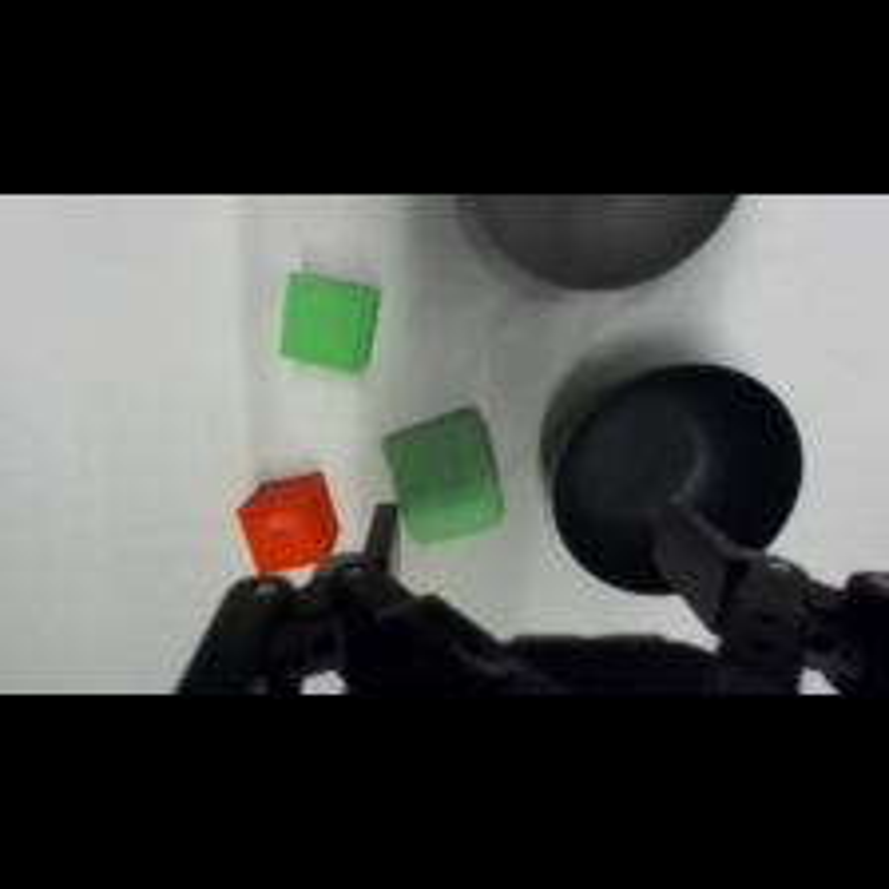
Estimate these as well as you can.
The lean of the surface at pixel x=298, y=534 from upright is 89°.
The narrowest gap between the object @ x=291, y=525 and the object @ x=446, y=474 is 5 cm.
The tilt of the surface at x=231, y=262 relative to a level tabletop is 0°.
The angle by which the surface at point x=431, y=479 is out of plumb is 51°.
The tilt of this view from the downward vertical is 16°.
